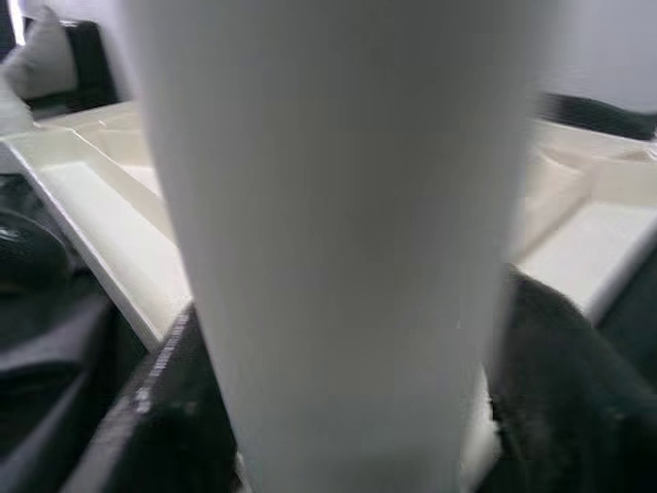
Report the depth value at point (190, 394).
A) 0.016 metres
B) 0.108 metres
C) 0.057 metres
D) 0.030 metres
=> C
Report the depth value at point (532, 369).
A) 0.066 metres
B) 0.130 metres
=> A
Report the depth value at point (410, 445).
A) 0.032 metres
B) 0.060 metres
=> B
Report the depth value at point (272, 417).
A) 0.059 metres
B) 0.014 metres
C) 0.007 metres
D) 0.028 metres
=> A
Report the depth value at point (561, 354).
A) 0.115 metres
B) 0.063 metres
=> B
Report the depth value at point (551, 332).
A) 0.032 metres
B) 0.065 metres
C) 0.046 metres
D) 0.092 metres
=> B
